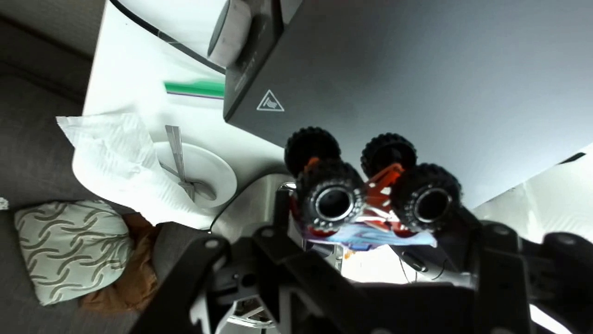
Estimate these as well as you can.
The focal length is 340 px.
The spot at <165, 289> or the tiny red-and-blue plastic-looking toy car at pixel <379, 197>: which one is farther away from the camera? The tiny red-and-blue plastic-looking toy car at pixel <379, 197>
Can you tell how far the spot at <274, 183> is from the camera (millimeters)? Approx. 530 mm
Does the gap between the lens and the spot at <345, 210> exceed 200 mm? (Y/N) N
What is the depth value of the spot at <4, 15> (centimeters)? Approx. 121.0 cm
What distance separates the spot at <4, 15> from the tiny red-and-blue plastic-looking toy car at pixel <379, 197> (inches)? Approx. 63.5 in
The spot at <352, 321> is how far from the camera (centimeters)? Approx. 7.3 cm
